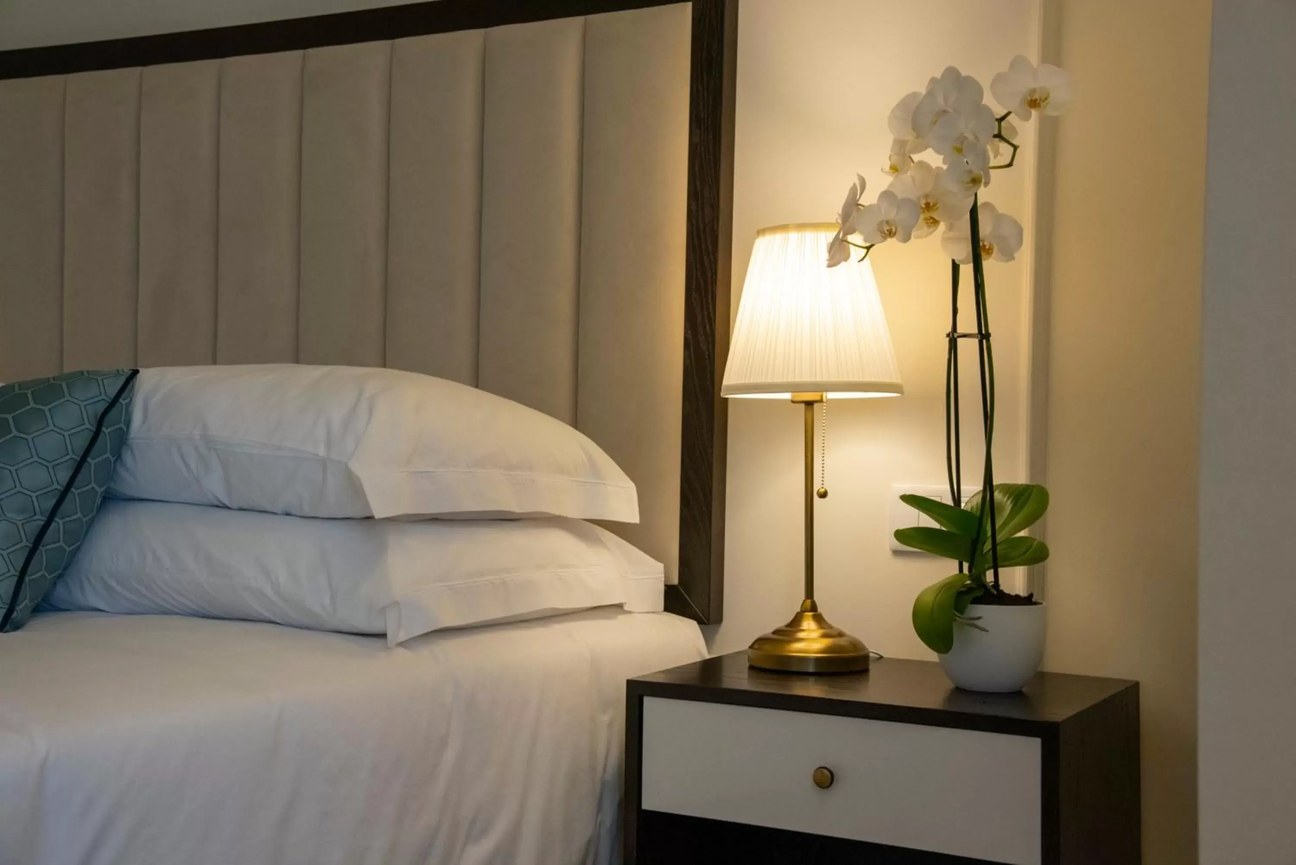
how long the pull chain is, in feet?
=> 0.4
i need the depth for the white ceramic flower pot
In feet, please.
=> 7.2
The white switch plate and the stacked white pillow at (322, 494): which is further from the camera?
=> white switch plate
